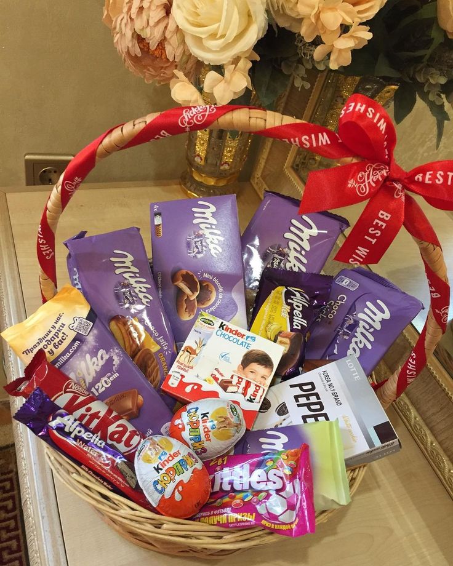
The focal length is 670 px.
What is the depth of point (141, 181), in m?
0.77
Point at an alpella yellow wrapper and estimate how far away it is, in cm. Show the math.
Position in the image: (288, 312)
Edges: (280, 375), (293, 272)
Size in pixels = sqrt((293 - 280)**2 + (375 - 272)**2) = 104 px
Actual size ~ 8.9 cm
Distance = focal length * actual size / size in pixels = 670 * 8.9 / 104 = 57.3 cm
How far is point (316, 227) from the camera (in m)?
0.59
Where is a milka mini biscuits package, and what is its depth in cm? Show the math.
Position in the image: (197, 260)
Edges: (181, 344), (191, 199)
Size in pixels = sqrt((191 - 181)**2 + (344 - 199)**2) = 145 px
Actual size ~ 12.8 cm
Distance = focal length * actual size / size in pixels = 670 * 12.8 / 145 = 59.1 cm
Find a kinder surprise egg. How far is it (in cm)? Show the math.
Position in the image: (172, 477)
Edges: (144, 438), (196, 511)
Size in pixels = sqrt((196 - 144)**2 + (511 - 438)**2) = 90 px
Actual size ~ 6.1 cm
Distance = focal length * actual size / size in pixels = 670 * 6.1 / 90 = 45.4 cm
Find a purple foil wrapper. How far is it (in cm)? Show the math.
Position in the image: (124, 291)
Edges: (85, 232), (174, 403)
Size in pixels = sqrt((174 - 85)**2 + (403 - 232)**2) = 193 px
Actual size ~ 16.2 cm
Distance = focal length * actual size / size in pixels = 670 * 16.2 / 193 = 56.2 cm
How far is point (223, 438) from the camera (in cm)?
48.7
